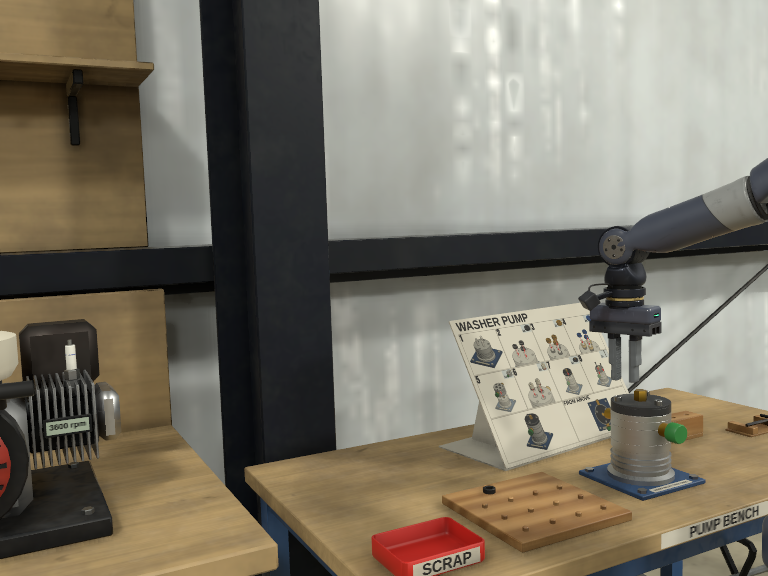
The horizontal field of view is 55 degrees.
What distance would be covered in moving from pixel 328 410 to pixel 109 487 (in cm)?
45.1

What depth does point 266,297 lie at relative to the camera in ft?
4.736

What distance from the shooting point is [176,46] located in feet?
5.978

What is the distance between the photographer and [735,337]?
286.7 centimetres

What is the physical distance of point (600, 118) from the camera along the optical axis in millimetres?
2479

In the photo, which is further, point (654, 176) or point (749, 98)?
point (749, 98)

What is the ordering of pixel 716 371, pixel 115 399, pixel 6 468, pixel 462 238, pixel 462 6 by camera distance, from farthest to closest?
pixel 716 371, pixel 462 6, pixel 462 238, pixel 115 399, pixel 6 468

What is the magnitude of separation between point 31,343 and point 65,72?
0.651 meters

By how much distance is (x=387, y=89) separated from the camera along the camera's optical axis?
2099 millimetres

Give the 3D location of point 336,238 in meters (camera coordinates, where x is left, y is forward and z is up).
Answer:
(0.135, 2.072, 0.141)

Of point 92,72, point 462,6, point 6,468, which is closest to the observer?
point 6,468

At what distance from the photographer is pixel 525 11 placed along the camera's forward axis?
7.589 feet

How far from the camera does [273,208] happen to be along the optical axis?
1.438 meters

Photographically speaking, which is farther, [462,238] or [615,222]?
[615,222]

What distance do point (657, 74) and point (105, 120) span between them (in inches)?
74.25

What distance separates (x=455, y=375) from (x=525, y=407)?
2.757 feet

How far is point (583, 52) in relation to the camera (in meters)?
2.426

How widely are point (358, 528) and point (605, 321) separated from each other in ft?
1.791

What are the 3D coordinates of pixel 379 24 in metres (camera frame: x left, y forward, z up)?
(0.013, 2.074, 0.749)

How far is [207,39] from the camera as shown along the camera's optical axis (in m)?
1.659

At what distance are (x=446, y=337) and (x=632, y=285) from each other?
3.480ft

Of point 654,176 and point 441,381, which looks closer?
point 441,381

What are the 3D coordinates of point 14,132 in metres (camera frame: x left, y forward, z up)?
(0.819, 1.618, 0.345)
